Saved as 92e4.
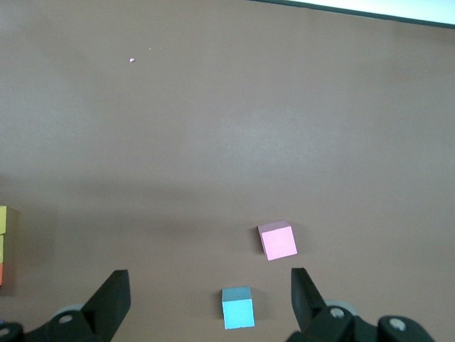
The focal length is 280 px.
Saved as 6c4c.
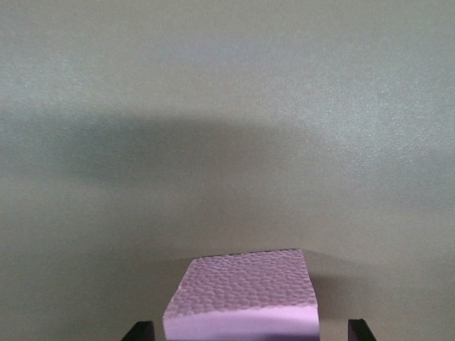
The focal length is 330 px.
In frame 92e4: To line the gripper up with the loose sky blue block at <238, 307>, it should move 0.033 m to the right and 0.259 m down.
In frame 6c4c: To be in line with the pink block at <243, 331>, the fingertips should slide 0.001 m to the left.
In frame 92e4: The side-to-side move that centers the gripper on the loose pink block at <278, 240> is 0.113 m to the right.
